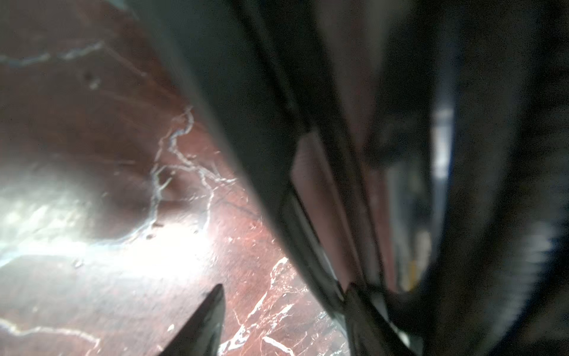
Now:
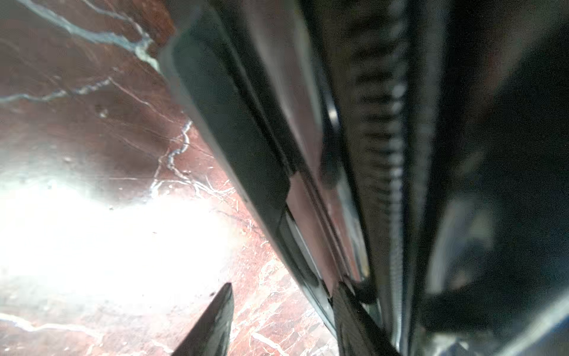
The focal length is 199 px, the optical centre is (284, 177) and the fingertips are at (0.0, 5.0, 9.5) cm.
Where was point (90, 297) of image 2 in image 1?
[85, 298]
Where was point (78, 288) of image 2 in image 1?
[70, 287]
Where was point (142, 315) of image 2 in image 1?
[144, 317]
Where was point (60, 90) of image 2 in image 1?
[43, 53]
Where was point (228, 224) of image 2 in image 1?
[236, 217]
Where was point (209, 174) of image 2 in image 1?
[216, 159]
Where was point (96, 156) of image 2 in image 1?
[87, 134]
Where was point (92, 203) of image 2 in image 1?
[84, 189]
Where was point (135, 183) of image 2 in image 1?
[133, 167]
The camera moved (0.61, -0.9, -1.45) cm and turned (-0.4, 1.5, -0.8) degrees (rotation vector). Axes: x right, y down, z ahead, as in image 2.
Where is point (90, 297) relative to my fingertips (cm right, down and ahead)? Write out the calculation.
Same point in image 1: (85, 298)
Lens distortion: small
Without the rotation = (85, 298) rotated by (0.4, -1.5, 0.8) degrees = (73, 296)
Shift in x = 73 - 90 = -17 px
Pixels from centre = 73 - 284 = -211 px
Depth = (focal length · move right - pixels from centre · move ahead) / shift = (199 · 0.61 - (-211) · (-1.45)) / (-17) = (121.39 - 305.95) / (-17) = -184.56 / (-17) = 10.9 cm
Right of the camera ≈ -10.6 cm
Down from the camera ≈ 6.2 cm
From the fingertips = (right, down, depth) - fingertips = (-10.6, 6.2, 10.9) - (0.0, 5.0, 9.5) = (-10.6, 1.2, 1.4) cm
If I closed now, would that point be between the fingertips? no
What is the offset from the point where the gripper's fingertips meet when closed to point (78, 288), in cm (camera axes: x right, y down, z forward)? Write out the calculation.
Same point in image 1: (70, 287)
Lens distortion: small
Without the rotation = (70, 287) rotated by (0.4, -1.5, 0.8) degrees = (58, 285)
Shift in x = 58 - 78 = -20 px
Pixels from centre = 58 - 284 = -226 px
Depth = (focal length · move right - pixels from centre · move ahead) / shift = (199 · 0.61 - (-226) · (-1.45)) / (-20) = (121.39 - 327.7) / (-20) = -206.31 / (-20) = 10.3 cm
Right of the camera ≈ -10.7 cm
Down from the camera ≈ 5.4 cm
From the fingertips = (right, down, depth) - fingertips = (-10.7, 5.4, 10.3) - (0.0, 5.0, 9.5) = (-10.7, 0.4, 0.8) cm
If I closed now, would that point be between the fingertips? no
